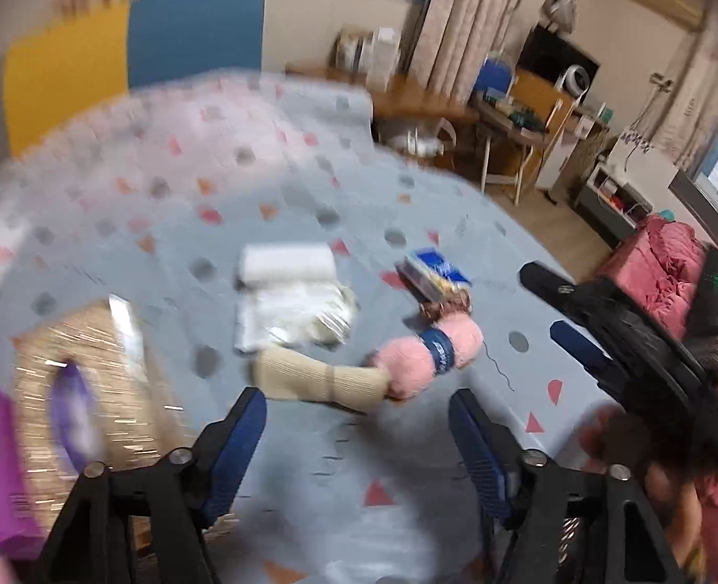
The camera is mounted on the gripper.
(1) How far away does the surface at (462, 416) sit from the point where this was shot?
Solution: approximately 97 mm
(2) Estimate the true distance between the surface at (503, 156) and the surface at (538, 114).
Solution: approximately 384 mm
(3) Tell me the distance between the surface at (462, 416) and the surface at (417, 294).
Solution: approximately 288 mm
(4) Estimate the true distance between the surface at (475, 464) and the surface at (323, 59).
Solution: approximately 1413 mm
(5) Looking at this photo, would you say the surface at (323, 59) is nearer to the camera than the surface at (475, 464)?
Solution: no
